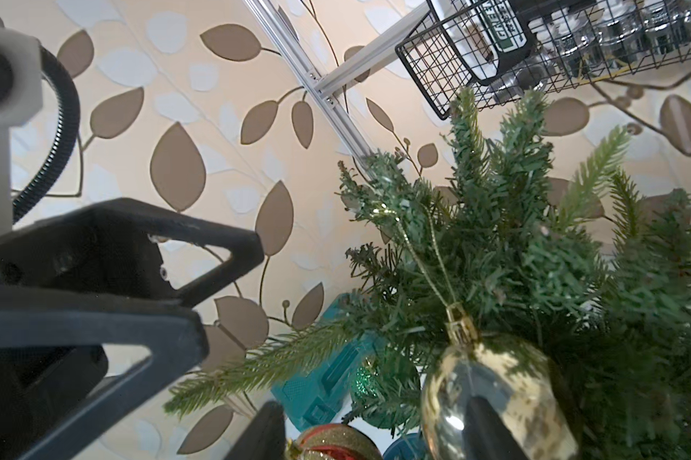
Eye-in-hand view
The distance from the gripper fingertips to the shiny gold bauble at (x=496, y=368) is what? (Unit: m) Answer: 0.058 meters.
